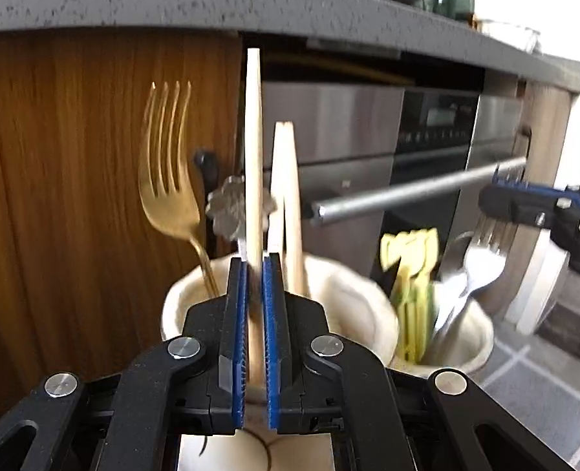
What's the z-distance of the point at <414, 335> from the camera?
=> 21.7 cm.
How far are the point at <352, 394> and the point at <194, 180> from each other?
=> 25.2 cm.
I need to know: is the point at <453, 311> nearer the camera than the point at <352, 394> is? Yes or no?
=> No.
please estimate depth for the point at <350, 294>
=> 16.4 cm.
